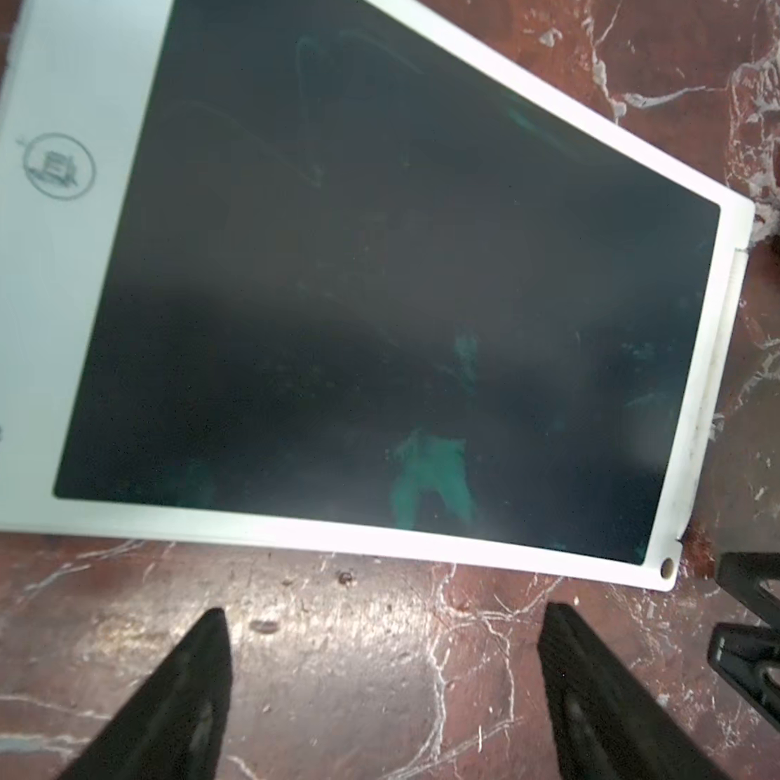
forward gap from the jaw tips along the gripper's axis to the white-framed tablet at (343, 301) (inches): 3
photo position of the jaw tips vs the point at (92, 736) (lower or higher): higher
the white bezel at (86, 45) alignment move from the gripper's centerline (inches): left 3; up 4
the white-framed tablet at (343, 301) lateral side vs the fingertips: left
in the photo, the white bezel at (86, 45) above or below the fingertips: above
